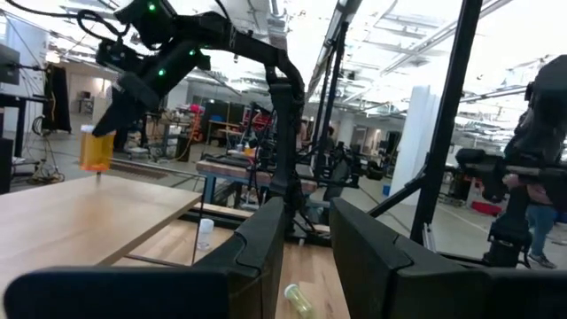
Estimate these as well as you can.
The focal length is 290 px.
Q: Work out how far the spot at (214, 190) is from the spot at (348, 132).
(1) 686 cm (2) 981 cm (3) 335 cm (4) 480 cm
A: (3) 335 cm
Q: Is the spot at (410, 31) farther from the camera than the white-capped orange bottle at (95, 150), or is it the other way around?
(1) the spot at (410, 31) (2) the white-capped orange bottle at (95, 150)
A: (1) the spot at (410, 31)
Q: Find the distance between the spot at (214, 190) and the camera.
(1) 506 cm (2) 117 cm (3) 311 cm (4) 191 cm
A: (4) 191 cm
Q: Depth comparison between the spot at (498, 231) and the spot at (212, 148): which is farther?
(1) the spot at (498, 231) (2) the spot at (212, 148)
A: (2) the spot at (212, 148)
